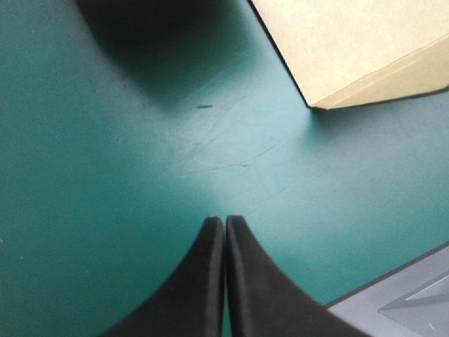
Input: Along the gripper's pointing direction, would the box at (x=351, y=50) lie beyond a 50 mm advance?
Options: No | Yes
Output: Yes
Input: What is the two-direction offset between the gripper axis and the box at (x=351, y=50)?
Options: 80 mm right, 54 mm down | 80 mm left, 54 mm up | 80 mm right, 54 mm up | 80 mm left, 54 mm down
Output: 80 mm right, 54 mm up
